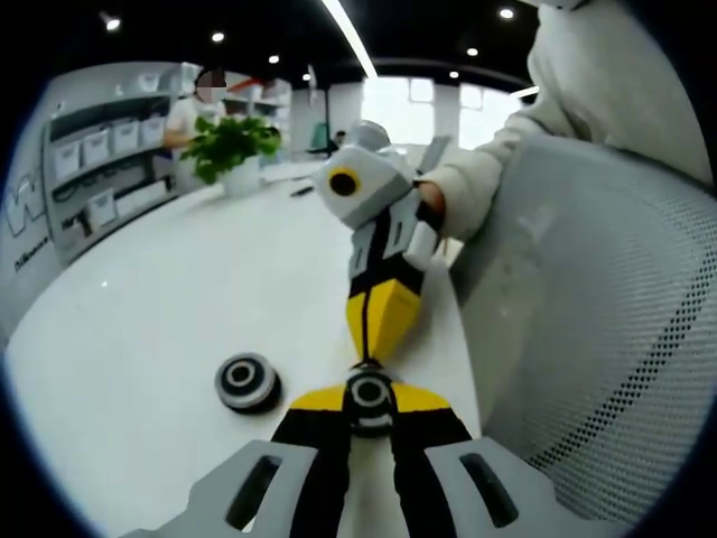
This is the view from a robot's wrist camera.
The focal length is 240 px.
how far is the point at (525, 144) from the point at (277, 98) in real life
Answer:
458.1 cm.
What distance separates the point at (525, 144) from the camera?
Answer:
19.6 cm.
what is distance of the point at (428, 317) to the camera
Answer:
20.3 cm.
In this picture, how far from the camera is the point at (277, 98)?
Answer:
316.9 cm.
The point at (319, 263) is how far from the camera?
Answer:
28.5 cm.
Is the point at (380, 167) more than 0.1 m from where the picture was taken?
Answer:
Yes.
